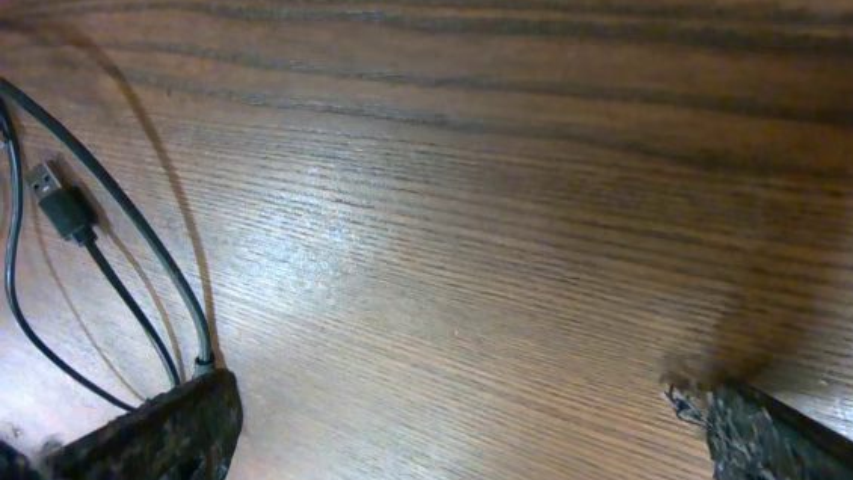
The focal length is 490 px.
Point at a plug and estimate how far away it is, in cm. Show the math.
Pixel: (62, 200)
Opposite edges: (47, 215), (79, 192)
Size in pixels = √((79 − 47)² + (215 − 192)²) = 39 px
True size ≈ 1.6 cm
Distance from the camera = focal length × true size ÷ size in pixels = 490 × 1.6 ÷ 39 = 20.1 cm
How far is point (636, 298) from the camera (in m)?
0.101
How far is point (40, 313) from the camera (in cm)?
27.0
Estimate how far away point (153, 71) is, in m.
0.147
